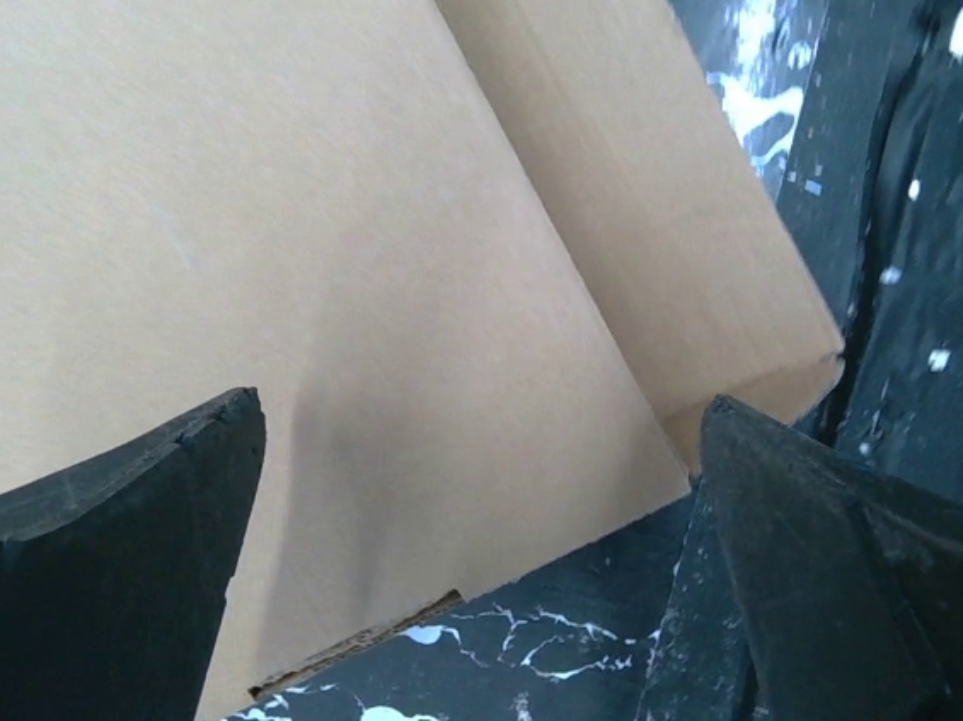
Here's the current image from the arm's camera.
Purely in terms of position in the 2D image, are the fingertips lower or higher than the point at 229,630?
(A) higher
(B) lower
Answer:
(A)
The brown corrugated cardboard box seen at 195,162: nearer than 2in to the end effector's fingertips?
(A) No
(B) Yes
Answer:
(A)
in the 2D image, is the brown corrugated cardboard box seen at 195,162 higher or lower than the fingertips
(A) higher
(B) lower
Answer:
(A)
